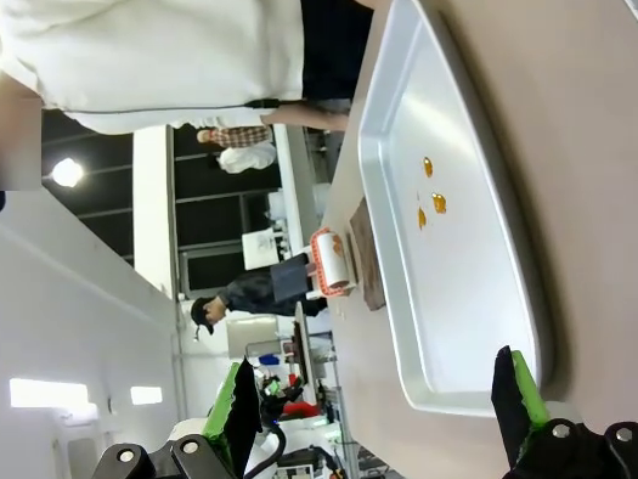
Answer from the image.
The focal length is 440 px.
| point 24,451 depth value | 6.5 feet. |
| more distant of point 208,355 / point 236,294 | Point 208,355. |
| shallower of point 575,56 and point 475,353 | Point 575,56. |
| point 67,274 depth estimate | 10.1 feet. |
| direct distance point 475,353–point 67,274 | 11.3 feet. |
